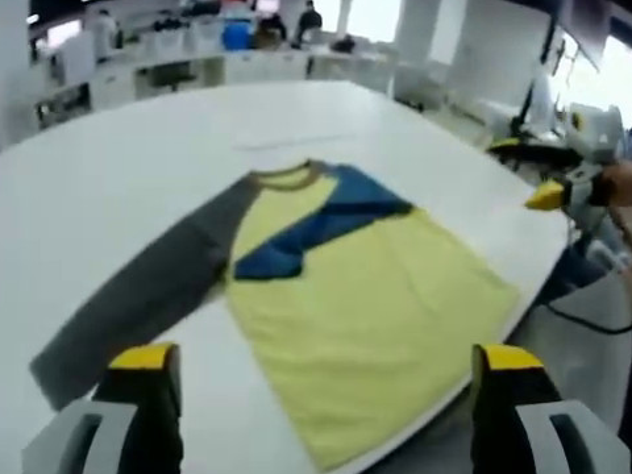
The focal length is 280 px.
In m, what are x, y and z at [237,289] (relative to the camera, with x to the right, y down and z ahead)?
(-0.091, 0.060, 0.312)

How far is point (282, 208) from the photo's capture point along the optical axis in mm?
430

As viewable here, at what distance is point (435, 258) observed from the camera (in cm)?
39.0

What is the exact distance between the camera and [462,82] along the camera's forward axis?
3.995 metres

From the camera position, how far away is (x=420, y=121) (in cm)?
90.0

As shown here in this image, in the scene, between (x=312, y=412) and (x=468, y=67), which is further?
(x=468, y=67)

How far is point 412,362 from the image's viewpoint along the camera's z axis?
0.268 metres

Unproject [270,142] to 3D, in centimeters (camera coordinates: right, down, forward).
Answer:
(-10.3, -21.2, 60.2)

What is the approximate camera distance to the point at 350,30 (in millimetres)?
4498

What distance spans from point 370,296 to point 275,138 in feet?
1.476

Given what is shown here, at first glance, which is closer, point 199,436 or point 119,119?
point 199,436

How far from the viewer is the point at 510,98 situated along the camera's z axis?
3396 millimetres

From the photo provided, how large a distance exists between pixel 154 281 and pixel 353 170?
40.8 cm

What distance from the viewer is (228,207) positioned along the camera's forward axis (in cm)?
41.5

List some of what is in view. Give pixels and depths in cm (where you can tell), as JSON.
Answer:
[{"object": "shirt", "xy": [345, 285], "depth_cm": 33.8}, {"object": "white worktop", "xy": [49, 212]}, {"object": "grey sleeve", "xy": [134, 298], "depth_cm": 27.7}]

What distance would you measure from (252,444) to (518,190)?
2.694ft

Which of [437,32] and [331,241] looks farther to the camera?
[437,32]

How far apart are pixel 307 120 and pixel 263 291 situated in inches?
22.65
